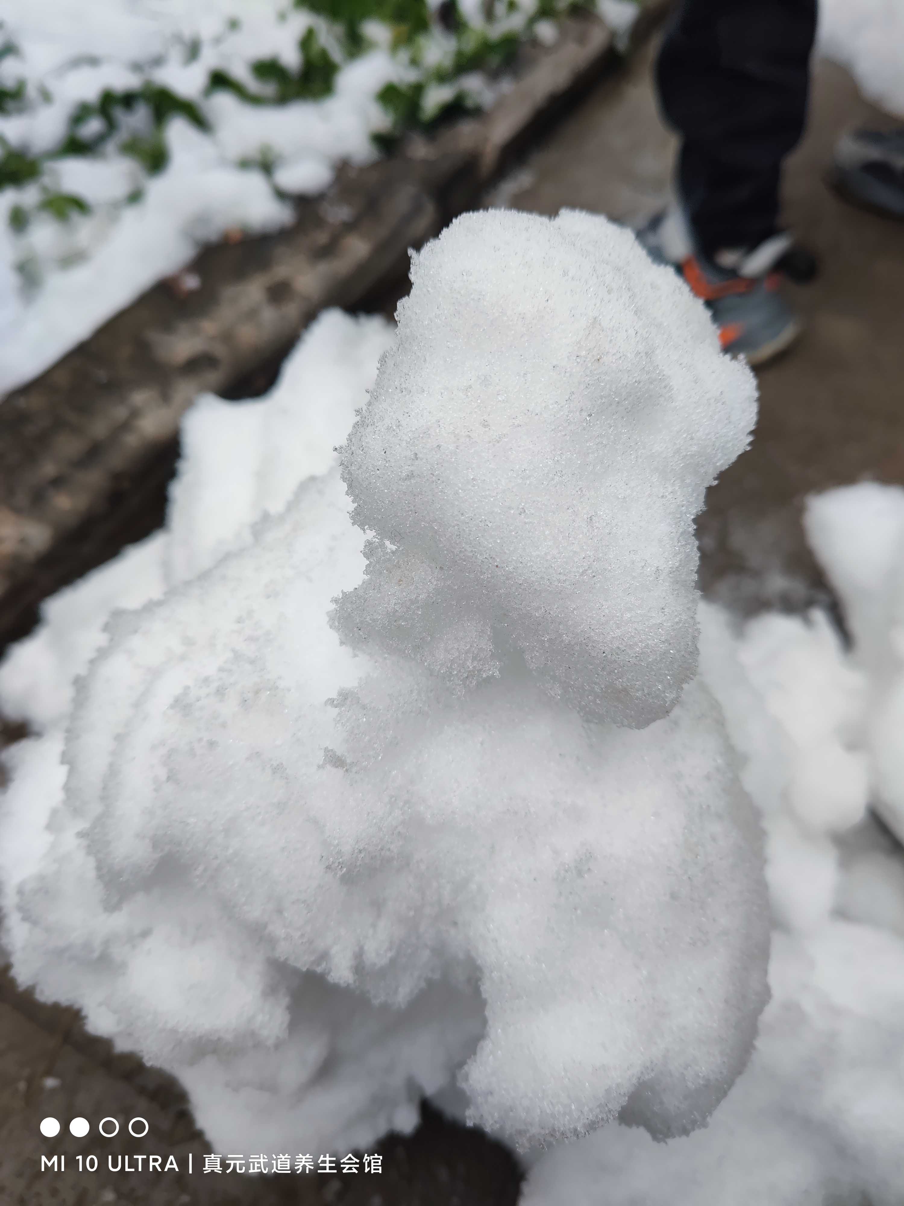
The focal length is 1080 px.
Which is closer to where the photo was taken from, point 212,621 or point 741,69?
point 212,621
Quick one: depth of point 879,516? Round it.
40 inches
Tell me how far into the scene point 198,62 sits, measured from the camera. Round it.
49 inches
At what distance from the camera does the gray sneaker with orange trim near 731,287 appear? Round it.
48 inches
